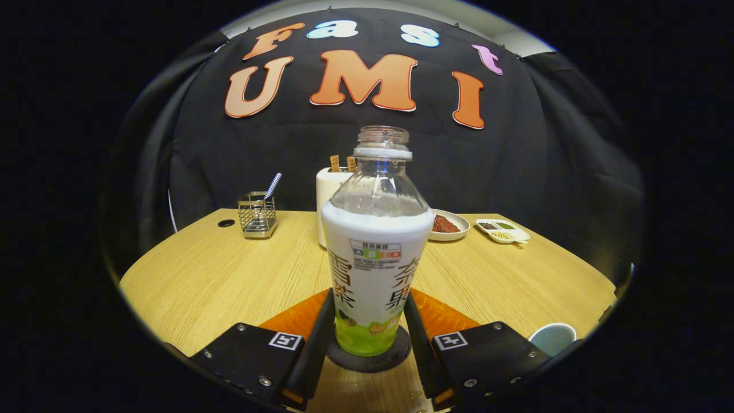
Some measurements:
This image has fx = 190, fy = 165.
between the spoon at (273,186) and the white toaster at (328,189) which is further from camera
Format: JSON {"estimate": "spoon"}
What's the camera depth reading for the divided white dish at (503,230), in centimeters? Format: JSON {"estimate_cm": 42}
Estimate the camera's range to point (308,168). Give it in centimeters. Format: JSON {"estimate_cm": 51}
Of point (469,233) and point (213,250), which one is farther from the camera? Format: JSON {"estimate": "point (469,233)"}
Work out how far point (434,105) is from the camera's viewpoint. Give it in centimeters. Format: JSON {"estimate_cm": 50}
